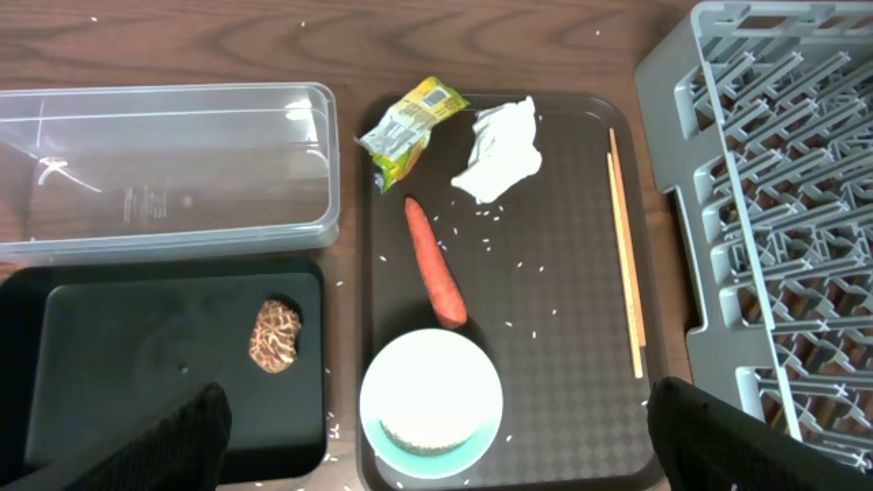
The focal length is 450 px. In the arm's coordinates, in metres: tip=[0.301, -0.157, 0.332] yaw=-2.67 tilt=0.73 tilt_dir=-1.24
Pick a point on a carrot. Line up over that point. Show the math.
Carrot: pixel (435, 259)
Where the gripper would land: (395, 374)
Error right in the image: about 0.035 m
Error up in the image: about 0.106 m
Image right, in the arm's axes = (cos(yaw), sin(yaw)) = (cos(-2.67), sin(-2.67)) = (-0.891, -0.454)
Image up, in the arm's axes = (-sin(yaw), cos(yaw)) = (0.454, -0.891)
Move = error right * image right + error up * image up = 0.035 * (-0.891, -0.454) + 0.106 * (0.454, -0.891) = (0.017, -0.110) m
Target = tip + move = (0.301, -0.157) + (0.017, -0.110) = (0.318, -0.267) m
Distance to move = sqrt(0.017^2 + (-0.110)^2) = 0.111 m
Lined up already (within 0.02 m)? 0.111 >= 0.02, so no
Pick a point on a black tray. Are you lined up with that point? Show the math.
Black tray: pixel (137, 368)
Where the gripper would land: (395, 374)
Error right in the image: about -0.232 m
Error up in the image: about 0.001 m
Image right, in the arm's axes = (cos(yaw), sin(yaw)) = (cos(-2.67), sin(-2.67)) = (-0.891, -0.454)
Image up, in the arm's axes = (-sin(yaw), cos(yaw)) = (0.454, -0.891)
Move = error right * image right + error up * image up = -0.232 * (-0.891, -0.454) + 0.001 * (0.454, -0.891) = (0.207, 0.104) m
Target = tip + move = (0.301, -0.157) + (0.207, 0.104) = (0.508, -0.053) m
Distance to move = sqrt(0.207^2 + 0.104^2) = 0.232 m
Lined up (within 0.02 m)? 0.232 >= 0.02, so no
